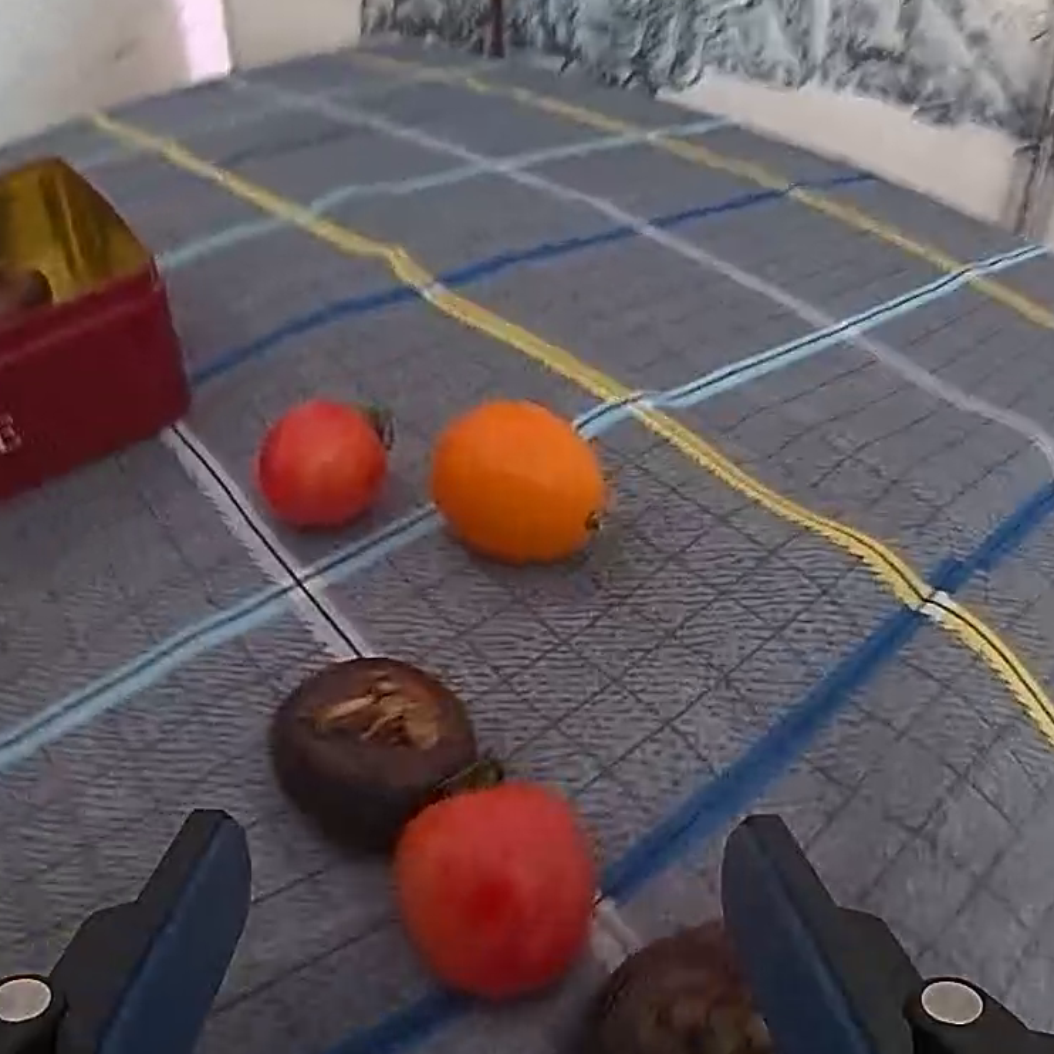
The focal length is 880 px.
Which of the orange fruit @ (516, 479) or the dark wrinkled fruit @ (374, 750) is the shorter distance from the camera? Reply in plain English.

The dark wrinkled fruit, it seems.

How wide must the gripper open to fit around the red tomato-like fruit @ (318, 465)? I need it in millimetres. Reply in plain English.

It measures about 33 millimetres.

